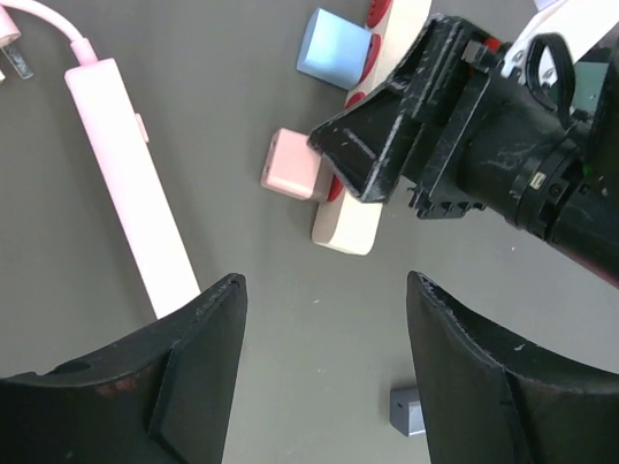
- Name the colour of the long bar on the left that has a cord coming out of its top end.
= The long bar on the left is pale pink.
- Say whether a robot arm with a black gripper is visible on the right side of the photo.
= Yes, a robot arm with a black gripper is visible on the right.
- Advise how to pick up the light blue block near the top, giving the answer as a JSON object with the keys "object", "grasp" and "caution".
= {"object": "light blue block", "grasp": "close the fingers gently on two opposite sides", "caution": "avoid bumping the cream strip and the other gripper beside it"}
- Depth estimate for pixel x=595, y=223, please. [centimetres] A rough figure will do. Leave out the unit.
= 19
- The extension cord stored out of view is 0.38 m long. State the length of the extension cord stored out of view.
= The extension cord stored out of view is 0.38 m long.
